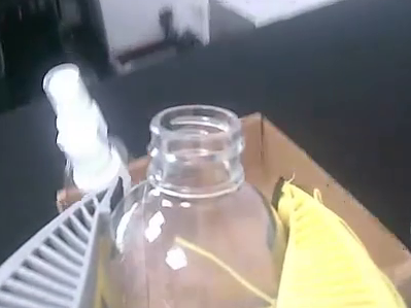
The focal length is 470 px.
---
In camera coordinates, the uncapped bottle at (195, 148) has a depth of 4 inches.
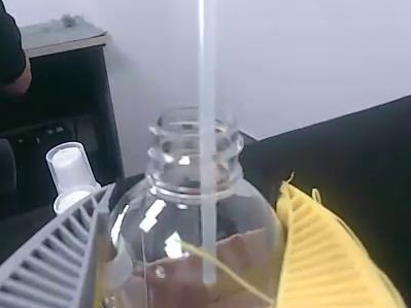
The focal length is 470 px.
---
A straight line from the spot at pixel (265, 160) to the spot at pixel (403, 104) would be 10 inches long.
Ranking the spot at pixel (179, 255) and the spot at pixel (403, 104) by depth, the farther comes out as the spot at pixel (403, 104).
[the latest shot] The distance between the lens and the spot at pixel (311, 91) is 40 inches.
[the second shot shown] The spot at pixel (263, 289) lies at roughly 4 inches from the camera.
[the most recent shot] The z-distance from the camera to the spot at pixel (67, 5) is 64 inches.
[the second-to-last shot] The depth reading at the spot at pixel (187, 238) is 4 inches.
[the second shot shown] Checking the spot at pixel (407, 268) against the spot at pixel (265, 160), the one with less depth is the spot at pixel (407, 268).
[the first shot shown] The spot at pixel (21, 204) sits 15 inches from the camera.
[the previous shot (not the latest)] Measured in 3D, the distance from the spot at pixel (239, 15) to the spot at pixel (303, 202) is 50 inches.
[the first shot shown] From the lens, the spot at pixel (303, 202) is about 5 inches away.
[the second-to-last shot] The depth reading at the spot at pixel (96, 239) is 4 inches.
